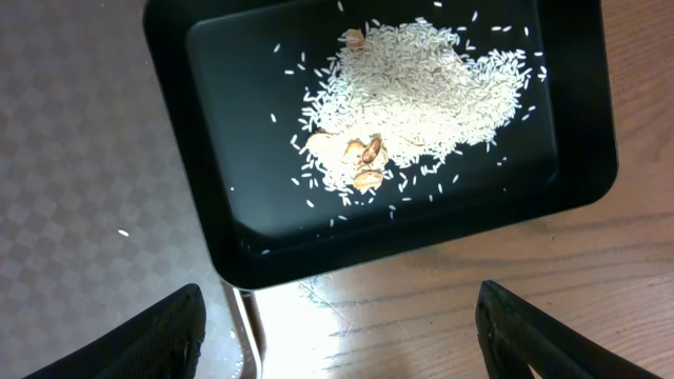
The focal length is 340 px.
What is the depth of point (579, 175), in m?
0.25
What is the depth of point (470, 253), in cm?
26.9
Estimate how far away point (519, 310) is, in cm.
7.5
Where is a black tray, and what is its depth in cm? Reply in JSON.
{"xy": [242, 125], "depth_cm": 23.8}
